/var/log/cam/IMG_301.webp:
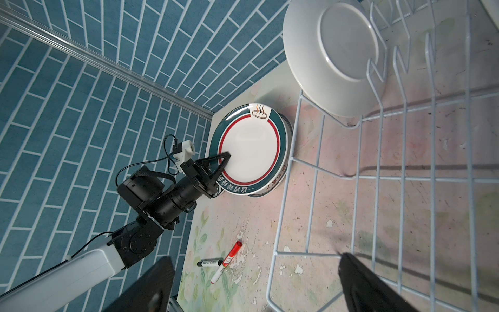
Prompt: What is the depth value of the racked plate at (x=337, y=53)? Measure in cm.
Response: The racked plate at (x=337, y=53) is at a depth of 22.5 cm.

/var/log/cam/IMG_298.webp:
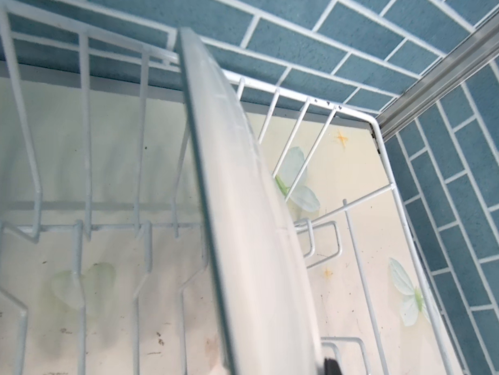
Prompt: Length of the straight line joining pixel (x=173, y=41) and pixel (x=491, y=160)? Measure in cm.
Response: The distance from pixel (x=173, y=41) to pixel (x=491, y=160) is 42.0 cm.

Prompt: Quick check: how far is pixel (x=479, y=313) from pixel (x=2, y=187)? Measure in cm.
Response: Taking depth into account, pixel (x=479, y=313) and pixel (x=2, y=187) are 55.1 cm apart.

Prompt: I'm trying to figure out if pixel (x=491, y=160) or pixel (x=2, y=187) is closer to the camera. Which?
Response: The nearer to the camera, of pixel (x=491, y=160) and pixel (x=2, y=187), is pixel (x=2, y=187).

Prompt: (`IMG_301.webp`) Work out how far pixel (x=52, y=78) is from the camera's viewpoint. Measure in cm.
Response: Judging by eye, pixel (x=52, y=78) is 55.0 cm from the camera.

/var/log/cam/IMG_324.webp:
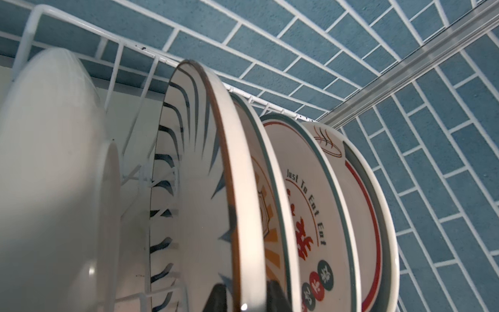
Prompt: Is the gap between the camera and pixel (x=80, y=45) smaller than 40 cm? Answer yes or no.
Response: Yes.

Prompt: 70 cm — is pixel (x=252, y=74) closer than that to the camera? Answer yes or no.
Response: Yes.

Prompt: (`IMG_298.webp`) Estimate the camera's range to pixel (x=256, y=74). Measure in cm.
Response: Pixel (x=256, y=74) appears at a camera distance of 33.2 cm.

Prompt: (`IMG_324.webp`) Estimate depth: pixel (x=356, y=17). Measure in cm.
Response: The depth of pixel (x=356, y=17) is 36.0 cm.

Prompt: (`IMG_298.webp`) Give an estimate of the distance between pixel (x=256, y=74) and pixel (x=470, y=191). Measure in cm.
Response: As the crow flies, pixel (x=256, y=74) to pixel (x=470, y=191) is 34.7 cm.

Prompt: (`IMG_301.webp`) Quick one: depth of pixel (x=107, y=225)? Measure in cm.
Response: Relative to the camera, pixel (x=107, y=225) sits at a depth of 58.3 cm.

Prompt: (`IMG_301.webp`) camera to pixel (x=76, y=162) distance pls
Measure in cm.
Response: In camera coordinates, pixel (x=76, y=162) has a depth of 55.6 cm.

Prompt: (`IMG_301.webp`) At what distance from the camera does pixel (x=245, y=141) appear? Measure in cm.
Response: The distance from the camera to pixel (x=245, y=141) is 43.8 cm.

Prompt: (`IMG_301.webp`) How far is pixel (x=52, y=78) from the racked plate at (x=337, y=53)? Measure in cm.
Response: The racked plate at (x=337, y=53) lies at a distance from pixel (x=52, y=78) of about 81.5 cm.

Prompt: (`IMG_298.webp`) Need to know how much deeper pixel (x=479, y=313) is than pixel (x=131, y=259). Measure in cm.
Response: Compared with pixel (x=131, y=259), pixel (x=479, y=313) is farther from the lens by 12.1 cm.

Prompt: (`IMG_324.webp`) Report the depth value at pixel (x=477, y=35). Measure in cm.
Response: Looking through the camera, pixel (x=477, y=35) is about 43.9 cm away.

